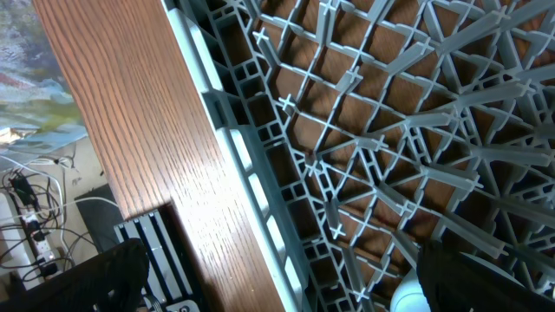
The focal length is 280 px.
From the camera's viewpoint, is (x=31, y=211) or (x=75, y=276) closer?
(x=75, y=276)

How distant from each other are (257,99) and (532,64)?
0.878ft

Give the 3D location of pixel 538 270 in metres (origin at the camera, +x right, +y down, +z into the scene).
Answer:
(0.256, 0.113, 0.277)

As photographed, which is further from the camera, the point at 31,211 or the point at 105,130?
the point at 31,211

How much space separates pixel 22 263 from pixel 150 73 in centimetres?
162.9

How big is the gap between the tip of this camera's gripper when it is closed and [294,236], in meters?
0.21

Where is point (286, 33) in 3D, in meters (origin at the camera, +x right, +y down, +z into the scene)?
(0.007, -0.125, 0.283)

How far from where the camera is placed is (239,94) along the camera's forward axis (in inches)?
11.52

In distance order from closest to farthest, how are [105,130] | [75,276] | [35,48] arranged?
1. [75,276]
2. [105,130]
3. [35,48]

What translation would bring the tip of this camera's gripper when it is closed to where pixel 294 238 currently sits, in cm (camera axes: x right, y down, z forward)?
(1.6, 5.1, 19.8)

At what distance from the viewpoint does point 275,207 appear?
0.27 metres

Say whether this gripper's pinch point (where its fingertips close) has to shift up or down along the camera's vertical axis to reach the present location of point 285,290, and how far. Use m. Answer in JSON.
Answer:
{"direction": "down", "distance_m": 0.072}

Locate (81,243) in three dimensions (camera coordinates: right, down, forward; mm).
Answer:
(-940, 410, 1324)

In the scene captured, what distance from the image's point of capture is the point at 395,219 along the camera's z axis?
0.978 feet

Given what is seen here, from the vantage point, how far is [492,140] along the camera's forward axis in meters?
0.28

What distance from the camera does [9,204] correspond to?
1.33m

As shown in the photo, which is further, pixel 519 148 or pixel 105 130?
pixel 105 130

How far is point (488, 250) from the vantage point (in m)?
0.23

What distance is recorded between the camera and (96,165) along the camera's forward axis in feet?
4.18

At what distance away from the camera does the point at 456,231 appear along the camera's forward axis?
268mm

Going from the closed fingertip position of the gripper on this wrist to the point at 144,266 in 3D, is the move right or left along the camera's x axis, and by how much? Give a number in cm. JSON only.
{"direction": "left", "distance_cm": 4.6}

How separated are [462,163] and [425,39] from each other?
128 mm

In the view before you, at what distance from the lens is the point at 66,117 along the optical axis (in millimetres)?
951

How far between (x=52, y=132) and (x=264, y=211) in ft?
3.80

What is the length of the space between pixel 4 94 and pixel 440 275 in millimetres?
951

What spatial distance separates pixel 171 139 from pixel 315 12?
210 millimetres

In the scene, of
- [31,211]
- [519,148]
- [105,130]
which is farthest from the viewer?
[31,211]
